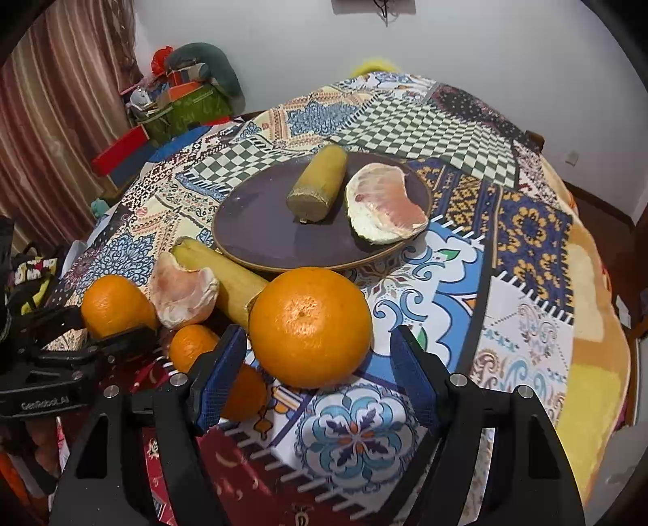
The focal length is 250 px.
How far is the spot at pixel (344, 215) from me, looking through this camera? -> That's 20.6 centimeters.
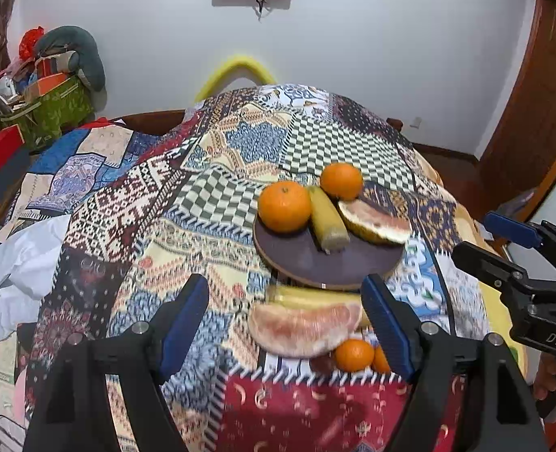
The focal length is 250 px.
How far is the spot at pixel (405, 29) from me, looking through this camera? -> That's 98.1 centimeters.
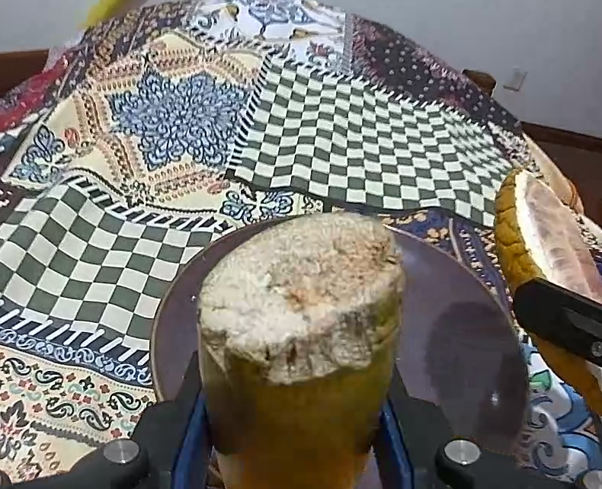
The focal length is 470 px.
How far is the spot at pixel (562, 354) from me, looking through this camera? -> That's 14.3 centimeters.
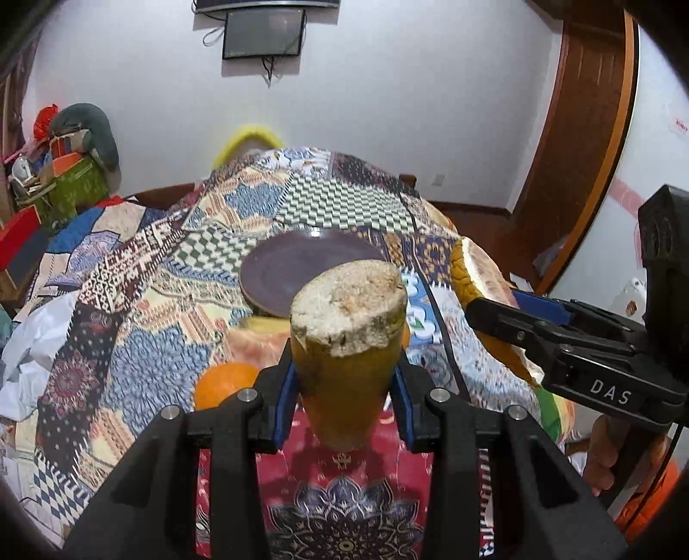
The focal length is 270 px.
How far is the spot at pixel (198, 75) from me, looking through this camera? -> That's 90.6 centimeters.
